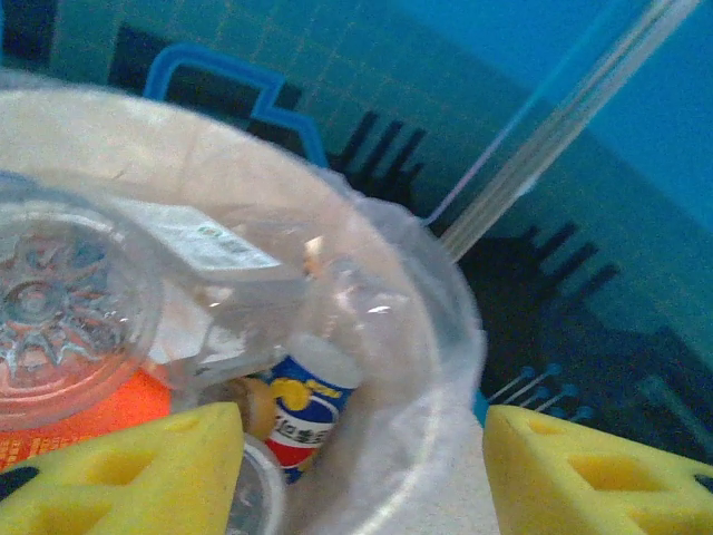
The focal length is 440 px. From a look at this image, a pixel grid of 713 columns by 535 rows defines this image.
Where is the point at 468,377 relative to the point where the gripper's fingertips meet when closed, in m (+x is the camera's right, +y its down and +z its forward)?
(0.055, 0.021, 0.124)

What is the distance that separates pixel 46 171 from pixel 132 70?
0.554 feet

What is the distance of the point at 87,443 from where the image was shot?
0.071m

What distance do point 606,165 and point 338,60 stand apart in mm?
426

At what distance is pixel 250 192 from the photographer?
1.036ft

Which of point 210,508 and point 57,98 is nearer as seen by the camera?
point 210,508

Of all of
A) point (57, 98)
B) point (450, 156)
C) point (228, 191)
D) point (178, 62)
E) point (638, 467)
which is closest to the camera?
point (638, 467)

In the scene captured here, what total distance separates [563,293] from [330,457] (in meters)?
0.521

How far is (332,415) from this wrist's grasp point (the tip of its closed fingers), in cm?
17.5

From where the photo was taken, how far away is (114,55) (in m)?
0.351

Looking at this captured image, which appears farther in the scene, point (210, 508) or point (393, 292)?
point (393, 292)

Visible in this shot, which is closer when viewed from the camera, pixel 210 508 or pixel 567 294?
pixel 210 508

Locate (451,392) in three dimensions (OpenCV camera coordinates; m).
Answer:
(0.047, 0.062, 0.212)

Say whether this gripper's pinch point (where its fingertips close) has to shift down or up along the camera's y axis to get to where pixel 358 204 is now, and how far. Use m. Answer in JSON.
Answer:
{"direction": "up", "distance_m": 0.077}

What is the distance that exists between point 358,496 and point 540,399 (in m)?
0.598

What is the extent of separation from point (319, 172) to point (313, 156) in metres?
0.229

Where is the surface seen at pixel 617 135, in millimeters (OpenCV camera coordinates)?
(372, -187, 611)

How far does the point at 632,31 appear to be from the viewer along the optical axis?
57.2cm

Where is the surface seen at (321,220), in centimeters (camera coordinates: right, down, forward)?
(-2.5, -3.3, 31.2)

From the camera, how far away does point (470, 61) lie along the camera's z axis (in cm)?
51.5

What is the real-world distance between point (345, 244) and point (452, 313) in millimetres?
95

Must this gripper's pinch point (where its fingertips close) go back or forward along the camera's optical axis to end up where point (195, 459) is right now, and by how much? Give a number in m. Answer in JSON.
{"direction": "back", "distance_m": 0.023}

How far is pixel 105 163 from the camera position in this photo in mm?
267

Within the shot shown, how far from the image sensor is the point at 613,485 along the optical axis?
69 mm

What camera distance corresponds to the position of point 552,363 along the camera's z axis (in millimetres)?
673

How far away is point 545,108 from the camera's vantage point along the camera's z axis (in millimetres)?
638

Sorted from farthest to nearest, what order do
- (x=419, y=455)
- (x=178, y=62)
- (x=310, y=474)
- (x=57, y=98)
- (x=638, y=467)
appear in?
1. (x=178, y=62)
2. (x=310, y=474)
3. (x=57, y=98)
4. (x=419, y=455)
5. (x=638, y=467)
